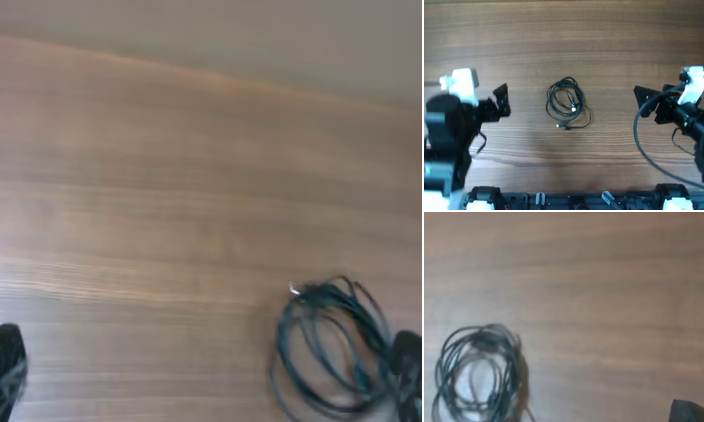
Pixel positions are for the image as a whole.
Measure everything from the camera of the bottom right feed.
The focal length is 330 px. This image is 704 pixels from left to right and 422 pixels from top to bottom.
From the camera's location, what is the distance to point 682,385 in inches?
14.23

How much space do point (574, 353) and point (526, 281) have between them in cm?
14.4

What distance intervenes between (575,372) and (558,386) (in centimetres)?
2.7

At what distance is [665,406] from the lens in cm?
35.6

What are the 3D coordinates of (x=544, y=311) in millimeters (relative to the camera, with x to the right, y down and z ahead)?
(-29, -8, 457)

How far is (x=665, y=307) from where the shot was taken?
1.329 ft

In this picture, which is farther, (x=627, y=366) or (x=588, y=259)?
(x=588, y=259)

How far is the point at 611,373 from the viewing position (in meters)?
0.389

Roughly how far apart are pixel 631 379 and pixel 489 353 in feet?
0.641

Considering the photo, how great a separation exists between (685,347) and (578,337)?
0.403ft

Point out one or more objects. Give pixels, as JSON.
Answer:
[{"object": "cables", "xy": [483, 393]}]

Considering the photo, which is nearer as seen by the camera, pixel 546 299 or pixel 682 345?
pixel 682 345

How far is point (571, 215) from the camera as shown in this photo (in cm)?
52.5

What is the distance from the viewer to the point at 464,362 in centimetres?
46.0

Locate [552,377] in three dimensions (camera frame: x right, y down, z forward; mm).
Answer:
(-16, 74, 409)

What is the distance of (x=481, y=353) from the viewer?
18.06 inches

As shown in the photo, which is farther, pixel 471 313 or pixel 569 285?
pixel 471 313

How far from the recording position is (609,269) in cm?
45.4
